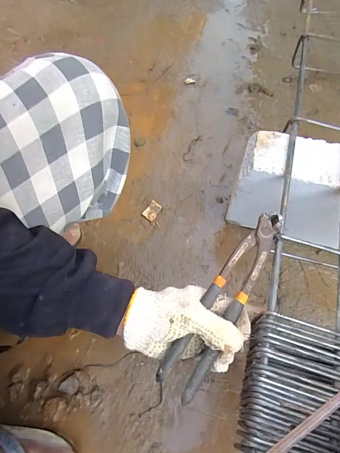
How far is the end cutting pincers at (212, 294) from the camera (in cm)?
33.6
